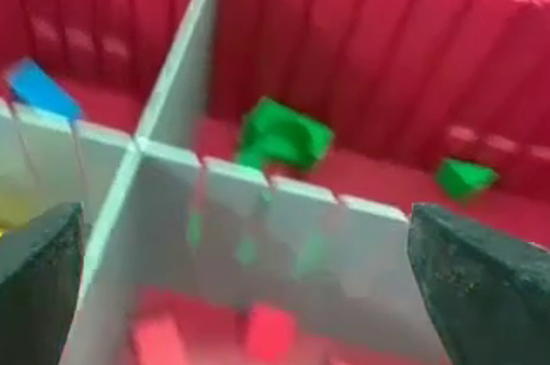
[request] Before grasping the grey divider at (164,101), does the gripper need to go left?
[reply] Yes.
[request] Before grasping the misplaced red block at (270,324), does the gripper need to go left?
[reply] No.
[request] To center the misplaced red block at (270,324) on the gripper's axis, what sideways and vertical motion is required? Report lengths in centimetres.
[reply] Right by 3.9 centimetres, down by 19.9 centimetres.
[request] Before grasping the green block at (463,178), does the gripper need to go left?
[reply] No.
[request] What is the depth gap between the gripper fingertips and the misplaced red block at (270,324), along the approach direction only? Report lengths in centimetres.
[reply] About 21.4 centimetres.
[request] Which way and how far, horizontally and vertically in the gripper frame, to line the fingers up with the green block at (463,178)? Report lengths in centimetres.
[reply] Right by 20.6 centimetres, down by 13.5 centimetres.
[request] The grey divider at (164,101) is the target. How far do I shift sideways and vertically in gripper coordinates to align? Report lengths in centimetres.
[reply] Left by 2.8 centimetres, down by 2.9 centimetres.
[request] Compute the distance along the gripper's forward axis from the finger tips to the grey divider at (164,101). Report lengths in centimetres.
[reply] About 18.1 centimetres.
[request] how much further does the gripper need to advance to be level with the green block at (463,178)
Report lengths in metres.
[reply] About 0.315 metres.
